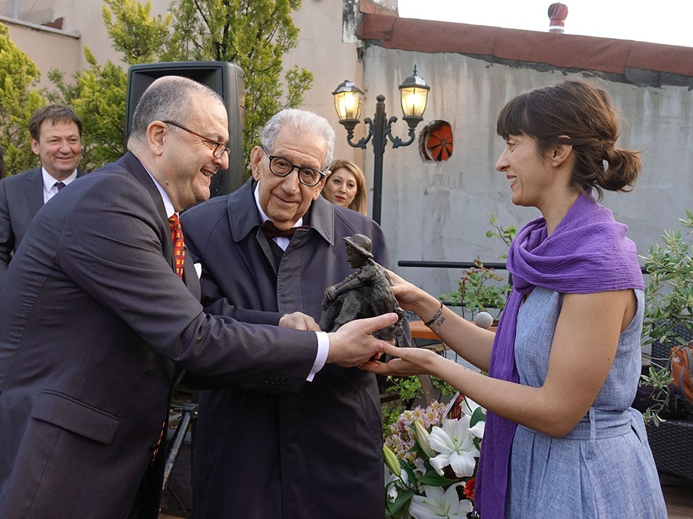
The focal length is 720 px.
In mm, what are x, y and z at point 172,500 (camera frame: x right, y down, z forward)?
(-1087, 1510, 4514)

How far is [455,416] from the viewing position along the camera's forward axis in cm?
282

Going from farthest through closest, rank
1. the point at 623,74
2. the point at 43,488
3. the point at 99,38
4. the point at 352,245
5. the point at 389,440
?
the point at 99,38 → the point at 623,74 → the point at 389,440 → the point at 352,245 → the point at 43,488

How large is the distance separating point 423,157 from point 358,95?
51.0 inches

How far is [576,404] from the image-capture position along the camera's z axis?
5.88 feet

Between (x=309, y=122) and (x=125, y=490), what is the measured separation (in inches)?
49.2

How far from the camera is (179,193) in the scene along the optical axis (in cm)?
212

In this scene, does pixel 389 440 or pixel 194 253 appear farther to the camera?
pixel 389 440

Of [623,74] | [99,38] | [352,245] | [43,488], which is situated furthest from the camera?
[99,38]

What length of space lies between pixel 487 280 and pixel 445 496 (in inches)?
237

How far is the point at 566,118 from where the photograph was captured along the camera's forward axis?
188 cm

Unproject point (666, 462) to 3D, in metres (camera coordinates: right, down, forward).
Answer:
(2.22, 1.41, 5.02)

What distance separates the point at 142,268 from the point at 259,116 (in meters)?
5.45

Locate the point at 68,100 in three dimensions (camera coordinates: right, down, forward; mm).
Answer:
(-3265, -1867, 8437)

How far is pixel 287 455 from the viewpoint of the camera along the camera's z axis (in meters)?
2.20

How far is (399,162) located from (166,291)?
23.8ft

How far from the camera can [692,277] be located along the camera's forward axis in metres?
3.35

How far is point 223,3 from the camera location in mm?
7089

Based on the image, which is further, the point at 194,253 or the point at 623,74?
the point at 623,74

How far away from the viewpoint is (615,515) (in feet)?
5.98

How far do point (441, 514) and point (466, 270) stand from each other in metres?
5.22

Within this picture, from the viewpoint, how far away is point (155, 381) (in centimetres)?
197

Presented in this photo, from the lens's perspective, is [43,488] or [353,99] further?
[353,99]
